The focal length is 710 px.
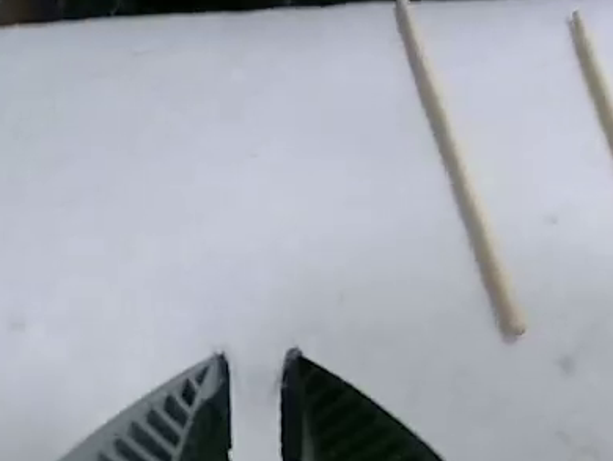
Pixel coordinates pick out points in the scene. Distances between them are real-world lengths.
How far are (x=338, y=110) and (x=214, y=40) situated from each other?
0.244 ft

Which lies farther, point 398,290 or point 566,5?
point 566,5

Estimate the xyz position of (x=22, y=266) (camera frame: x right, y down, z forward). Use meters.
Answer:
(-0.105, 0.013, 0.258)

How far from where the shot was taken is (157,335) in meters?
0.24

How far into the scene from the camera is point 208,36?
13.34 inches

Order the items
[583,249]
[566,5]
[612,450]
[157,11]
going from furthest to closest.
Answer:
[157,11] > [566,5] > [583,249] > [612,450]

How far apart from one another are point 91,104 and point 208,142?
58mm

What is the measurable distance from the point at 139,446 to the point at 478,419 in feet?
0.49

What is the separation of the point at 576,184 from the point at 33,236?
0.21 metres

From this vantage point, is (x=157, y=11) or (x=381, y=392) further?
(x=157, y=11)

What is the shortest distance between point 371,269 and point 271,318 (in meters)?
0.04

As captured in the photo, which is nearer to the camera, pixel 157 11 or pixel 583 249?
pixel 583 249

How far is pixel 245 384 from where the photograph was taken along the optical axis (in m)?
0.23

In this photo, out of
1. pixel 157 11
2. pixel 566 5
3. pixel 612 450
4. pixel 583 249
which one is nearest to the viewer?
pixel 612 450

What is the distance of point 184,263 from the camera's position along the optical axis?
0.26 meters

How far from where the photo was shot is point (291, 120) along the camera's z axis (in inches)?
12.06

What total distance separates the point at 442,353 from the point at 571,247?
0.07 meters

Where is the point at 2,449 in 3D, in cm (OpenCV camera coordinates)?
(-9.5, 6.8, 21.7)

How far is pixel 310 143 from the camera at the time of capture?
29.8 centimetres

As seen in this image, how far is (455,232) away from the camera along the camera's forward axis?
0.893 ft

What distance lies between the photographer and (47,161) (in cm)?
28.9

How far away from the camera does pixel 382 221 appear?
0.28 m

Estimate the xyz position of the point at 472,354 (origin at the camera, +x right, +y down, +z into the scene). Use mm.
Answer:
(55, 42, 241)
